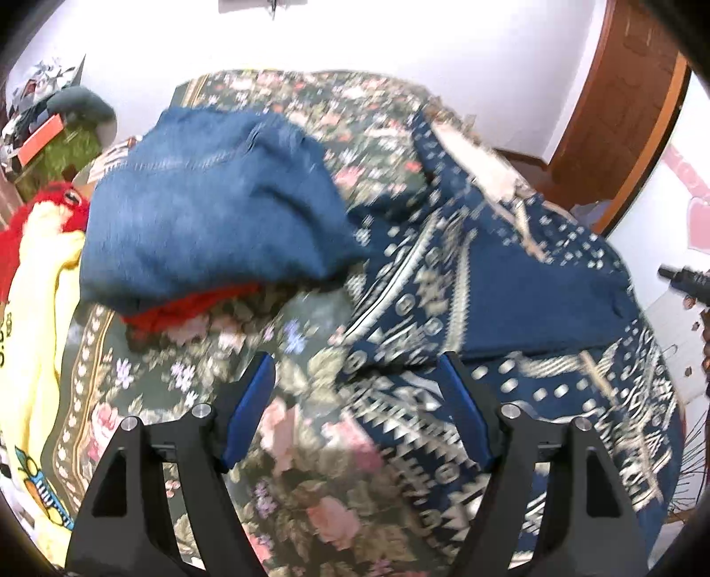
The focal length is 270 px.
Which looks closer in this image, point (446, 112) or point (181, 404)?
point (181, 404)

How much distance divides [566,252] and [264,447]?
421 mm

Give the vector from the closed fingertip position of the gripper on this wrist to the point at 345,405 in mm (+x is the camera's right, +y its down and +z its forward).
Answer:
(-6, 40, 29)

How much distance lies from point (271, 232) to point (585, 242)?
1.379ft

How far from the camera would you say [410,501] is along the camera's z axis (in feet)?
0.362

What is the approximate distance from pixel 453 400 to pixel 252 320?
0.205 m

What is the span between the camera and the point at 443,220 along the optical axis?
0.227 meters

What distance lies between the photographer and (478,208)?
279 millimetres

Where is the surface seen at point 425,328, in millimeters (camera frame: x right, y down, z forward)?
(49, 30, 188)

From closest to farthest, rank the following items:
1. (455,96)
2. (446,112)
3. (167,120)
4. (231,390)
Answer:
(231,390)
(167,120)
(446,112)
(455,96)

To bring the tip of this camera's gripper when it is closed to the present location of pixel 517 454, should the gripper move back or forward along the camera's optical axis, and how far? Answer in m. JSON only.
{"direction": "back", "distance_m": 0.079}

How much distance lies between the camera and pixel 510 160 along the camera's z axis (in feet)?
5.317

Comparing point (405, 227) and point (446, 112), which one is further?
point (446, 112)

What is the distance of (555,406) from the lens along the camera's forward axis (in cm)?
13.9

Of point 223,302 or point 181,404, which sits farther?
point 223,302

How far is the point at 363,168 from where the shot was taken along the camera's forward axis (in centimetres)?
30.6

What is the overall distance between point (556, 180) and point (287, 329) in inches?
89.14

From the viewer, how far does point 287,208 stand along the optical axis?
19.5 centimetres

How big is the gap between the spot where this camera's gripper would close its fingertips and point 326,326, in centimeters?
7.3

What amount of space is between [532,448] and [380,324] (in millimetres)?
132

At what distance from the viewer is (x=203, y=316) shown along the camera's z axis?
0.754 feet

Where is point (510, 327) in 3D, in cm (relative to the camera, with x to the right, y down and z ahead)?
(12.3, 3.3, 18.9)

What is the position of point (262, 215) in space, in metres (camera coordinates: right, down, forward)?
(-0.070, -0.053, 0.190)

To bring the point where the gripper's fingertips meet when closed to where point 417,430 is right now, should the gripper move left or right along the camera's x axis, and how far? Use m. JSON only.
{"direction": "right", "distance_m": 0.036}

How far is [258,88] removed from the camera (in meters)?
0.447

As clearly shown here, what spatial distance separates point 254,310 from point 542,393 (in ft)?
0.849

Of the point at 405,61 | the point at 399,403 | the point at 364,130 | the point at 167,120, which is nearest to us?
the point at 399,403
